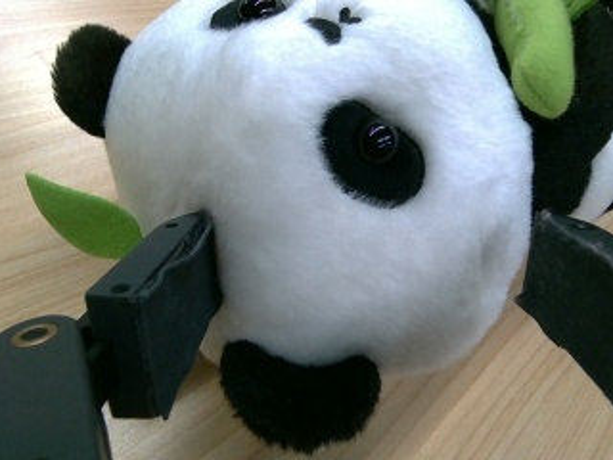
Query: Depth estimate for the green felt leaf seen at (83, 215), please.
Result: I'd say 12.1 centimetres.
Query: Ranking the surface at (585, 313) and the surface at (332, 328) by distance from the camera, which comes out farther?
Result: The surface at (332, 328).
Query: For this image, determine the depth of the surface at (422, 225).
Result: 9.5 centimetres from the camera.
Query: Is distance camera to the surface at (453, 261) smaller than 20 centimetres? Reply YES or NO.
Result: YES
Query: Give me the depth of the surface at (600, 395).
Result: 16.9 centimetres from the camera.
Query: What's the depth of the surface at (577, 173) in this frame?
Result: Estimated at 10.8 centimetres.
